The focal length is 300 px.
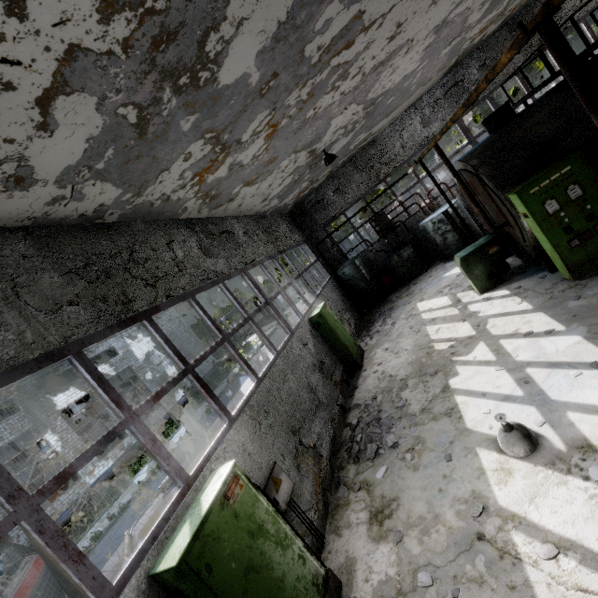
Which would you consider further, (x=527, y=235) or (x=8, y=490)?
(x=527, y=235)

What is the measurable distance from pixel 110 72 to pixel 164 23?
76 centimetres

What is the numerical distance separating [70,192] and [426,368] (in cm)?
814

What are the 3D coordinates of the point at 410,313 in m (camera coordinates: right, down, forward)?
(4.38, 0.57, 11.74)

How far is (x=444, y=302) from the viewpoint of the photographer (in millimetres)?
10547

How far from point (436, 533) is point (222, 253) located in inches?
289

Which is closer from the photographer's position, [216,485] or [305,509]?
[216,485]

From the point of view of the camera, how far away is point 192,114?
4.59 m

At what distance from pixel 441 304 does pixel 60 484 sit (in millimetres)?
10731

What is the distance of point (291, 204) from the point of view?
15.4m

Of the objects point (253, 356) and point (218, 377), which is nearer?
point (253, 356)

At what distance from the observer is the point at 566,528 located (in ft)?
10.8

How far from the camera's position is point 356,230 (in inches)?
647

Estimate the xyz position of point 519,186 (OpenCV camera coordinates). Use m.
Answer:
(5.02, -2.57, 6.82)

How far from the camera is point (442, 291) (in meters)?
11.5

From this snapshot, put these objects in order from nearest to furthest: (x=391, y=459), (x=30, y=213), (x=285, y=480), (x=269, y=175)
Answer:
(x=30, y=213), (x=285, y=480), (x=391, y=459), (x=269, y=175)

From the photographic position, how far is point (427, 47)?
349 inches

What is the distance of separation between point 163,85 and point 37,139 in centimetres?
156

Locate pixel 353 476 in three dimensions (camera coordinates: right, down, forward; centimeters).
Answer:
(113, 365, 616)

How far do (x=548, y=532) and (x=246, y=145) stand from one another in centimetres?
790

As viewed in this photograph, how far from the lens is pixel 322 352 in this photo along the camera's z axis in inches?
384

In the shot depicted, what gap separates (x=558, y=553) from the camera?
315 cm

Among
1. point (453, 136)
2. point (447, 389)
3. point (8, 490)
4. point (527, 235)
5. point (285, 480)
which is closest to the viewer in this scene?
point (8, 490)
